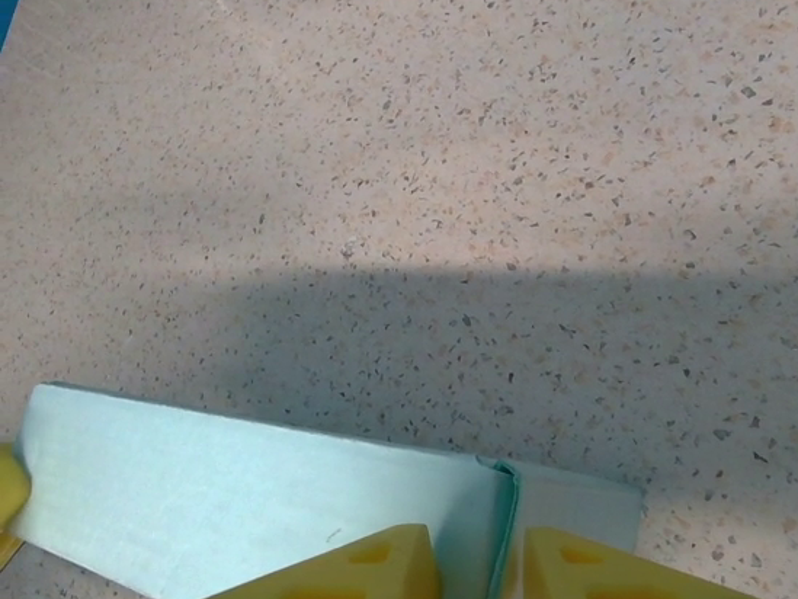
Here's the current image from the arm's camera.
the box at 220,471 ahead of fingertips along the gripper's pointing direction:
2.7 centimetres.
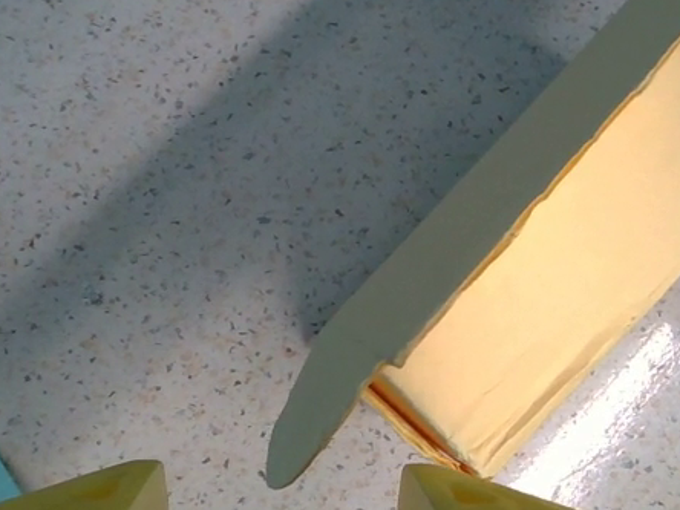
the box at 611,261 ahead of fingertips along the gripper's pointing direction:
4.4 centimetres.
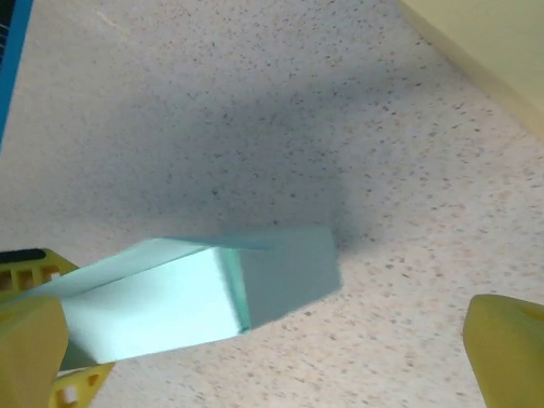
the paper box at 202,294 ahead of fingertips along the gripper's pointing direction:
6.9 centimetres.
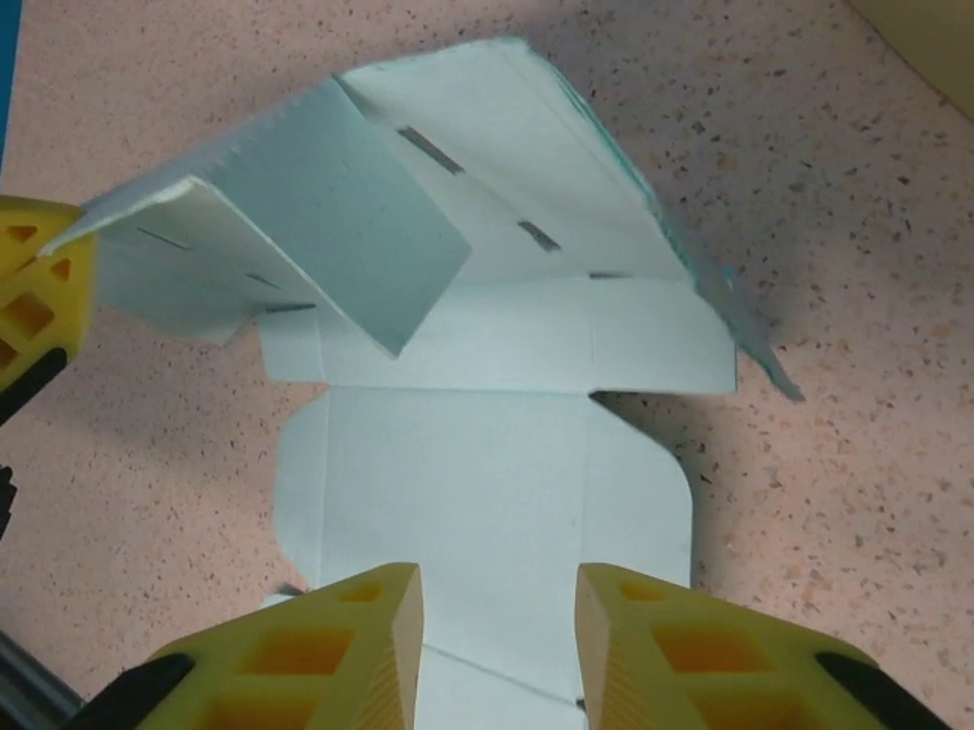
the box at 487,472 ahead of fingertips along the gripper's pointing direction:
12.2 centimetres.
